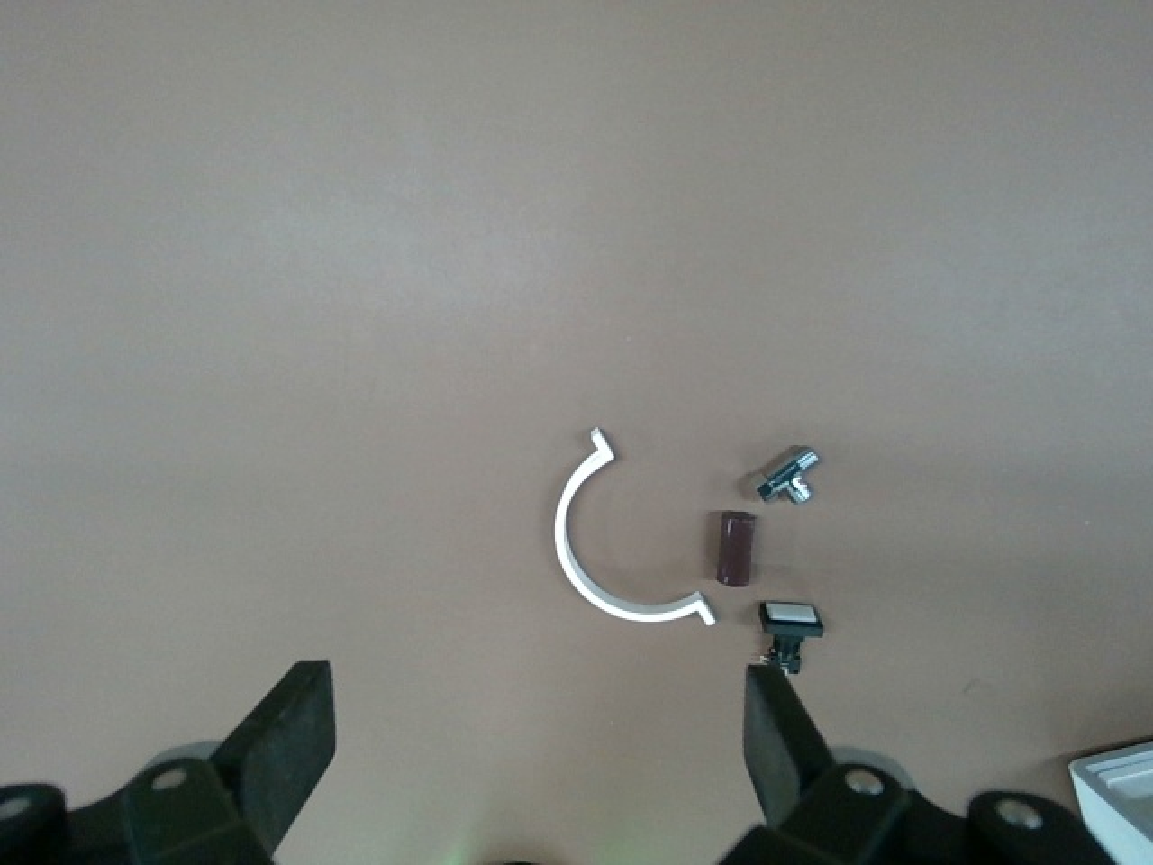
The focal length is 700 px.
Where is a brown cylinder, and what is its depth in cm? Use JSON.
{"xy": [734, 563], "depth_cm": 60.1}
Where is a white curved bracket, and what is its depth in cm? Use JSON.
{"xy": [606, 602], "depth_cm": 62.2}
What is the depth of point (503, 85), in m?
0.581
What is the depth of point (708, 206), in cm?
58.4
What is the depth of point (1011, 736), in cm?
63.3
